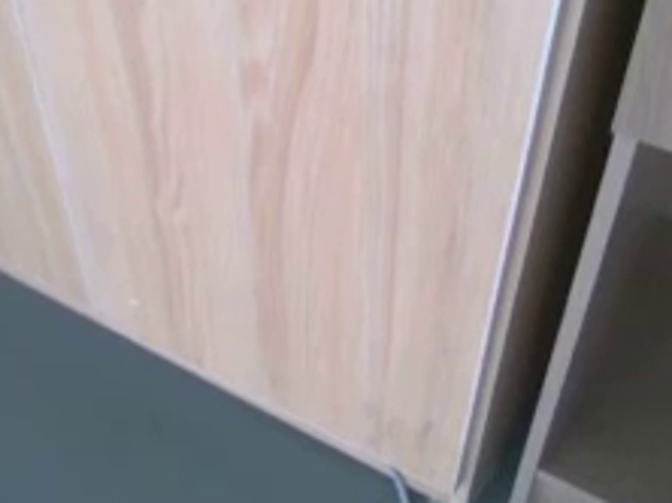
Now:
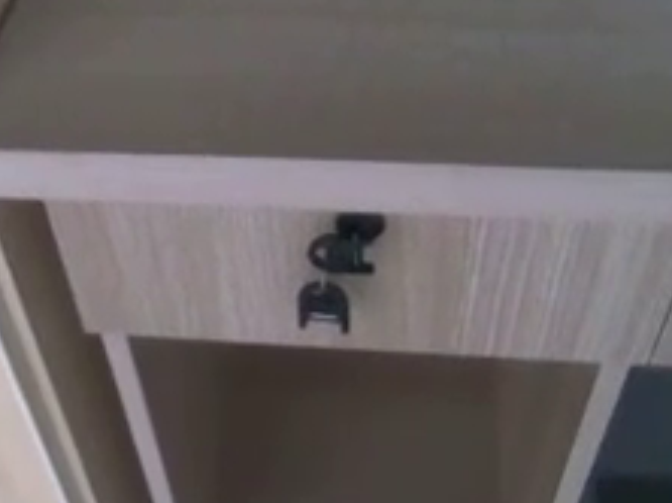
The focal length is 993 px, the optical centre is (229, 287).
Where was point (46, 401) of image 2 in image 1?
[535, 191]
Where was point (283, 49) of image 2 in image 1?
out of view
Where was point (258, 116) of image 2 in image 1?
out of view
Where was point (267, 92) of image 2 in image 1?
out of view
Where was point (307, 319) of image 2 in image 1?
out of view
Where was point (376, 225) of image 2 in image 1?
out of view
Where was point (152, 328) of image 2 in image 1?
out of view
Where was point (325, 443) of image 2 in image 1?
out of view
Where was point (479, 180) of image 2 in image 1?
out of view
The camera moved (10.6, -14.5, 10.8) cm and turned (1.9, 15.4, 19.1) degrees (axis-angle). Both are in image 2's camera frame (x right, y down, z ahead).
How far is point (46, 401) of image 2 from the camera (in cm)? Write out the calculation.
Match in image 1: (535, 191)
Lens distortion: small
With the camera's turn undone = (535, 191) rotated by (-1.9, -15.4, -19.1) degrees = (223, 179)
Shift in y = 179 - 401 = -222 px
Pixels from centre = 179 - 287 = -108 px
Depth = (focal length * move down - pixels from centre * move ahead) / shift = (993 * (-14.5) - (-108) * 10.8) / (-222) = (-14398.5 - (-1166.4)) / (-222) = -13232.1 / (-222) = 59.6 cm
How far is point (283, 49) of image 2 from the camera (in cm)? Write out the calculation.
Match in image 1: out of view, so can't triangulate
Depth ~ 45.4 cm
